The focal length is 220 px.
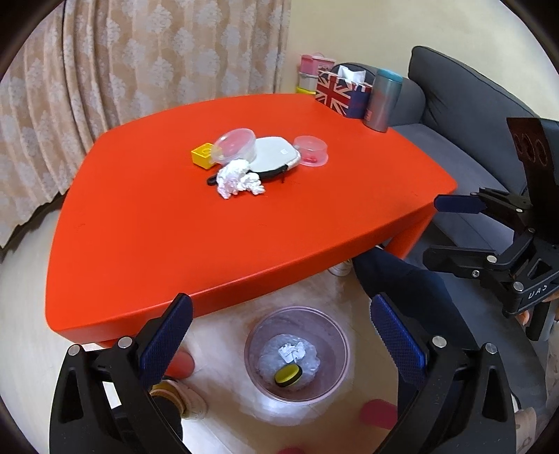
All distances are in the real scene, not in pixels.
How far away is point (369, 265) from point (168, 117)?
61.4cm

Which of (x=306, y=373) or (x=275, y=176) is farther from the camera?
(x=306, y=373)

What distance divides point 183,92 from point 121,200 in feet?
3.611

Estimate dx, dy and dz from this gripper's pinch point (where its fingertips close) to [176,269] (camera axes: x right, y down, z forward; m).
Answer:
(-0.095, -0.005, 0.046)

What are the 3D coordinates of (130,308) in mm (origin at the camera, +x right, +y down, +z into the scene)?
(-133, 63, 145)

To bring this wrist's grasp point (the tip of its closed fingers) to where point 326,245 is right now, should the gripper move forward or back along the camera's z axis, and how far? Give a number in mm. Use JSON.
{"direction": "forward", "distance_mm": 79}

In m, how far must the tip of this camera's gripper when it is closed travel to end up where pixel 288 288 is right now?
0.581

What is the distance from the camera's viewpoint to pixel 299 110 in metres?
0.462

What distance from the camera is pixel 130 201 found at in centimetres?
22.3

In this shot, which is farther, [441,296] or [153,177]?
[441,296]

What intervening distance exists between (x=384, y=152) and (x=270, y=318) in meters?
0.424

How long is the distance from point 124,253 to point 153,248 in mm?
35

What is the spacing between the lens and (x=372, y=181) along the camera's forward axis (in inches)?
11.52

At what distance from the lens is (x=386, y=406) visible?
1.327ft

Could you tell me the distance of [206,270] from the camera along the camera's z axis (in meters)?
0.180

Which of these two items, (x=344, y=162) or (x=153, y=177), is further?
(x=344, y=162)

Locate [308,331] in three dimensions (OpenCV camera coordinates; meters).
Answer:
(0.068, 0.244, 0.514)

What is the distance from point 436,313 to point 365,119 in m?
0.453

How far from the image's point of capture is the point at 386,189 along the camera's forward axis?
28.6 centimetres

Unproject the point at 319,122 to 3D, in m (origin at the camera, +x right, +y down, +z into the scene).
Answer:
(0.081, -0.251, 0.419)

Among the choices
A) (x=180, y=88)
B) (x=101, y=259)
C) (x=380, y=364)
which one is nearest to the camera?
(x=101, y=259)

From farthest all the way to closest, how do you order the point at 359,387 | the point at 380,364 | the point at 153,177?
the point at 380,364 → the point at 359,387 → the point at 153,177

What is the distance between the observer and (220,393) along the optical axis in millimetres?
462

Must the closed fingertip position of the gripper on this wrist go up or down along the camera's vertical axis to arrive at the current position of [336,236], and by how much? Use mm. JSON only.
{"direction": "up", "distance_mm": 35}

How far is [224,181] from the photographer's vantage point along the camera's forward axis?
22.3cm

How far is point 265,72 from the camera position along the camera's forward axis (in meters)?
1.110

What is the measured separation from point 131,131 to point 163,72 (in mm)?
759
